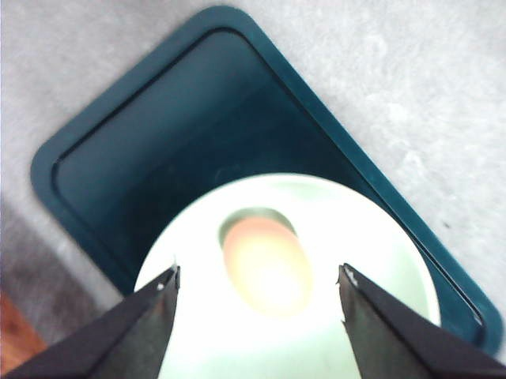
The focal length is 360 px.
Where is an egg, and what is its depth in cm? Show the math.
Pixel: (267, 266)
Endpoints: (243, 219), (292, 315)
Size in pixels = sqrt((292 - 243)^2 + (315 - 219)^2) = 108 px
Actual size ≈ 6.1 cm
Distance from the camera = focal length * actual size / size in pixels = 360 * 6.1 / 108 = 20.3 cm
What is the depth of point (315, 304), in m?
0.215
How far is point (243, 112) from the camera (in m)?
0.216
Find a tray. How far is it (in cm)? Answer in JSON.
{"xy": [213, 110], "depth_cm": 21.6}
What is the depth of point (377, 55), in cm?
21.9
